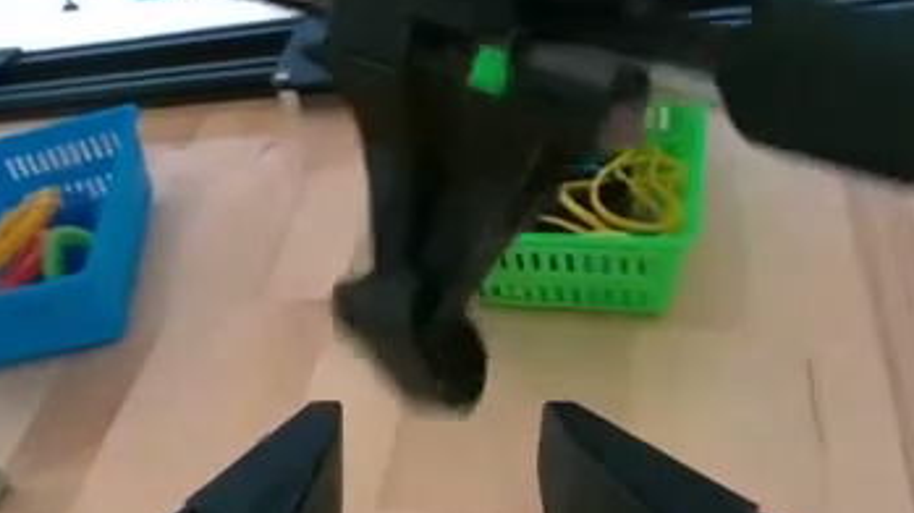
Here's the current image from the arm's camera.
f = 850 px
The fingertips would draw even with the green basket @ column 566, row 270 after a forward move of 24.2 cm.
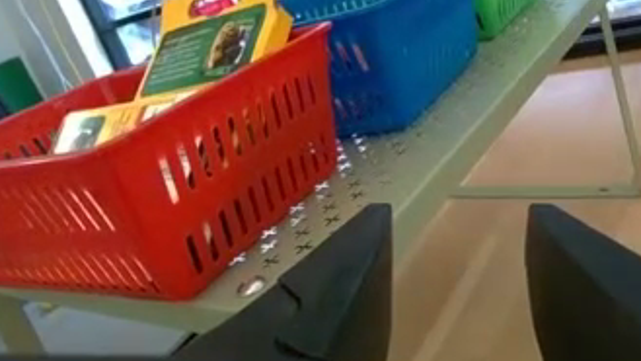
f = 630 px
The fingertips would draw even with the blue basket @ column 400, row 12 after a forward move of 16.3 cm.
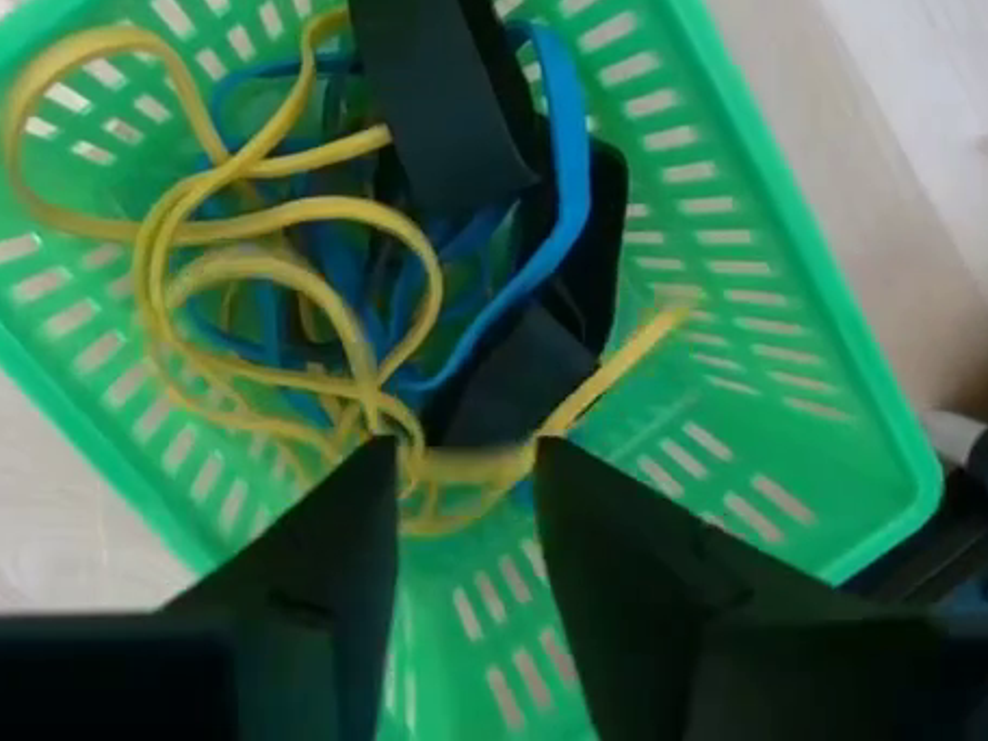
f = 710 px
The fingertips would draw even with the green basket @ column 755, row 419 after a forward move of 4.6 cm.
